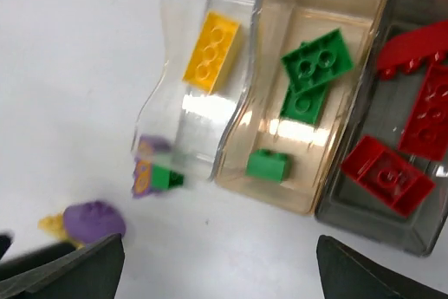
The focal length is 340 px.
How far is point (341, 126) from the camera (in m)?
0.248
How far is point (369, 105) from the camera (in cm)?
27.6
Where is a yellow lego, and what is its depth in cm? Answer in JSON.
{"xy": [219, 42], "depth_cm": 28.8}
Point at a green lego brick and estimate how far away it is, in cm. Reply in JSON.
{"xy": [320, 61], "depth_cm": 25.4}
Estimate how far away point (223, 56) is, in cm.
29.2
